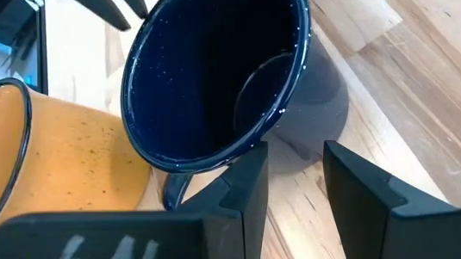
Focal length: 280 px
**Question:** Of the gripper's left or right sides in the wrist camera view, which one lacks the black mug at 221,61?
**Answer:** right

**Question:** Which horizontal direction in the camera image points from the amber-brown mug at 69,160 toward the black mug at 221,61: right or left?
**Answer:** right

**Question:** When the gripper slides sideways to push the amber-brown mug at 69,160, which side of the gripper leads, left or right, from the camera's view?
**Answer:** left

